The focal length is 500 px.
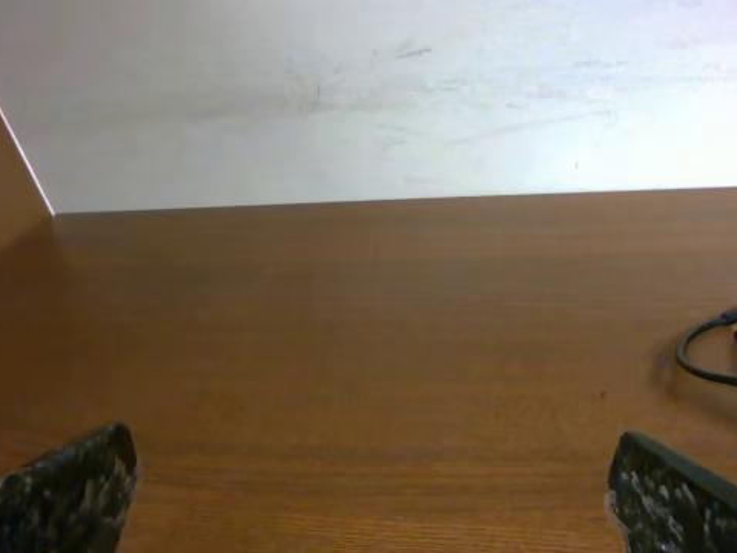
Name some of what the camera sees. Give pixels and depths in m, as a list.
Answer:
- scuffed white wall (429, 92): 0.564 m

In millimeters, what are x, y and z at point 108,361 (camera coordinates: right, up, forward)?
(-214, -70, 415)

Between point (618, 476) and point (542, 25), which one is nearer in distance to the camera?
point (618, 476)

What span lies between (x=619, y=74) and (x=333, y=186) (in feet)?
1.150

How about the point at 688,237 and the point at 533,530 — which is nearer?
the point at 533,530

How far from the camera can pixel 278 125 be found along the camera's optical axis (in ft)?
2.005

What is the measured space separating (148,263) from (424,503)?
424 mm

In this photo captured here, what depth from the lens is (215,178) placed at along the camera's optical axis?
662 mm

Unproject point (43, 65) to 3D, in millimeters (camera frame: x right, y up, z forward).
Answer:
(-394, 256, 612)

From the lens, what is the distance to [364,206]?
63.3 cm

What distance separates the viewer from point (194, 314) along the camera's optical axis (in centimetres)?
46.2

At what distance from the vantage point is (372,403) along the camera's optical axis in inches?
13.44

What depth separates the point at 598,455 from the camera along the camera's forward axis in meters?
0.284

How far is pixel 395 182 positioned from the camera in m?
0.629

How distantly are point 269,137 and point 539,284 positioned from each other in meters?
0.374

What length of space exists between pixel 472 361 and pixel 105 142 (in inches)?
22.13

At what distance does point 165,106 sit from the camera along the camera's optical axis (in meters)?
0.619

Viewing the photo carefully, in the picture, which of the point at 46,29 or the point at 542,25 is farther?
the point at 46,29
